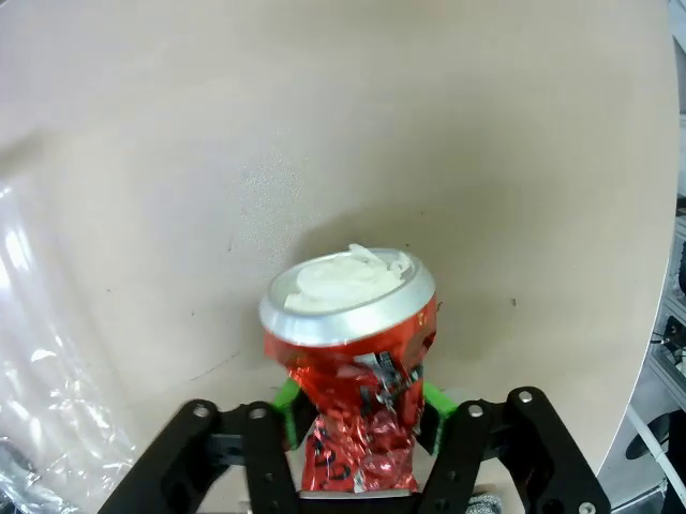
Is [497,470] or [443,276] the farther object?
[497,470]

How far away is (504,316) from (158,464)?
0.462ft

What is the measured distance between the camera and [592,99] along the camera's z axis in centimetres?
11.8

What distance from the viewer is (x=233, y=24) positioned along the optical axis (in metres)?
0.108

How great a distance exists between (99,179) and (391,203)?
113mm

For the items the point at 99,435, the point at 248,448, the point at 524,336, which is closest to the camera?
the point at 248,448

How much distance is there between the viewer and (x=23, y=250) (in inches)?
5.51

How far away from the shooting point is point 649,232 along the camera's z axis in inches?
5.57

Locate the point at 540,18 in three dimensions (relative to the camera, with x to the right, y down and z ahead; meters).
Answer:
(0.070, -0.088, 0.107)

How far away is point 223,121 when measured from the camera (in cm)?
12.3

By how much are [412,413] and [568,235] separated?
0.316ft

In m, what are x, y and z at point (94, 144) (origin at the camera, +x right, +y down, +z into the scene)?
(-0.095, -0.047, 0.123)

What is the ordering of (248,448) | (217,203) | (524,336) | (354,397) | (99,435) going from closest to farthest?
(248,448)
(354,397)
(217,203)
(524,336)
(99,435)

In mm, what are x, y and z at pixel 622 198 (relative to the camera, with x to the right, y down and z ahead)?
(119, -29, 135)

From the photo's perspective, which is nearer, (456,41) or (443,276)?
(456,41)

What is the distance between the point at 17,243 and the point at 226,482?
17.8cm

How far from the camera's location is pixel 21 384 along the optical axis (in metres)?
0.177

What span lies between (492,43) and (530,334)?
12.3 centimetres

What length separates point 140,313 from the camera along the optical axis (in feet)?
0.505

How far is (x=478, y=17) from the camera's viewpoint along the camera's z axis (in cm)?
10.8

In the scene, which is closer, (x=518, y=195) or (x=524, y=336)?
(x=518, y=195)

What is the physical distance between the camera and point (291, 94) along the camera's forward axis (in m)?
0.120

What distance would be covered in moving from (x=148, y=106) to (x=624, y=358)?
255 millimetres
